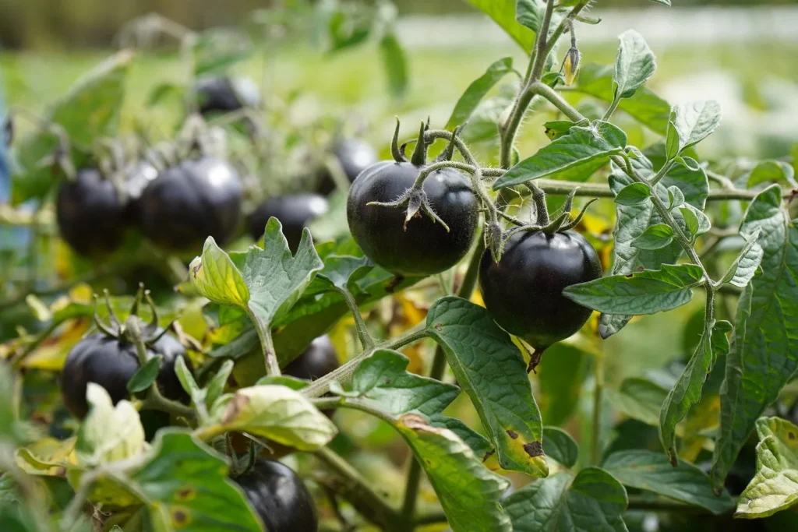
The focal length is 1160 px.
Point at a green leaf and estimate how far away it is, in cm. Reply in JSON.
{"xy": [491, 381], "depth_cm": 44.3}
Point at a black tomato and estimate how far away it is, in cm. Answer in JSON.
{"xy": [117, 369], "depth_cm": 48.9}
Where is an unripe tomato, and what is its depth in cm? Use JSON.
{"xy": [420, 230], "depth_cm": 44.0}
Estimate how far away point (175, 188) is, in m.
0.639
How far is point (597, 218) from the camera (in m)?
0.626
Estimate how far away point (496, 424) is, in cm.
43.7
